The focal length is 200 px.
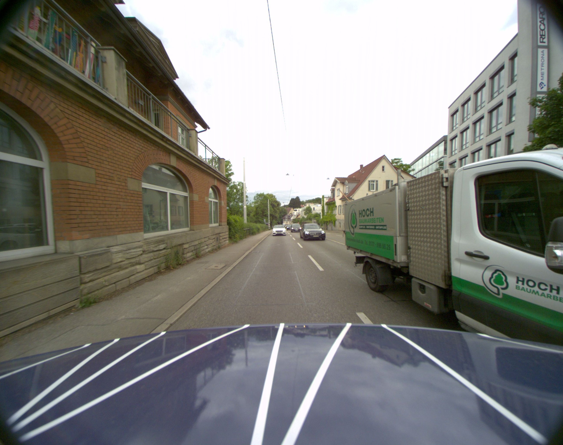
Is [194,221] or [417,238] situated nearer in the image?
[417,238]

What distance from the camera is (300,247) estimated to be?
13.5 metres

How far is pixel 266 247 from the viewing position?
550 inches

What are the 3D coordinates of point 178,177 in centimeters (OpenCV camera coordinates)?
(-399, -182, 759)

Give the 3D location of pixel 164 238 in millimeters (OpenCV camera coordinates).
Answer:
(-4032, 488, 6777)

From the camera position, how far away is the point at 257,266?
7.85m

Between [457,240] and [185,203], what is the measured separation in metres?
8.77

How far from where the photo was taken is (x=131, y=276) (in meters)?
4.91

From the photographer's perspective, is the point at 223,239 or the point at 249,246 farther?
the point at 249,246

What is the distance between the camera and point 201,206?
938 centimetres

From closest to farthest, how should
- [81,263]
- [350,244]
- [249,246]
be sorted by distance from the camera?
1. [81,263]
2. [350,244]
3. [249,246]

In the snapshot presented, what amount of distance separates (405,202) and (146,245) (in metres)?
6.39

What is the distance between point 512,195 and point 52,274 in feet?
21.3

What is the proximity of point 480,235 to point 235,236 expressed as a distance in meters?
15.2

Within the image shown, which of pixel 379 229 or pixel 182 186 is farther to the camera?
pixel 182 186

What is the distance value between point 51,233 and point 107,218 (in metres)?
0.94

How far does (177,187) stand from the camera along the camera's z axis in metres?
7.63

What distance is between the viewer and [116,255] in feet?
14.7

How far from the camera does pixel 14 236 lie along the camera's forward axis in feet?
10.2

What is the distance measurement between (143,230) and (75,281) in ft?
8.18

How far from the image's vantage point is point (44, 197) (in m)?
3.43

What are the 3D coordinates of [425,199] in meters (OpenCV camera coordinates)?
(1.95, -0.34, 2.69)

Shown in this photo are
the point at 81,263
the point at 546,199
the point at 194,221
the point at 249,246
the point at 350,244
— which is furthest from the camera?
the point at 249,246
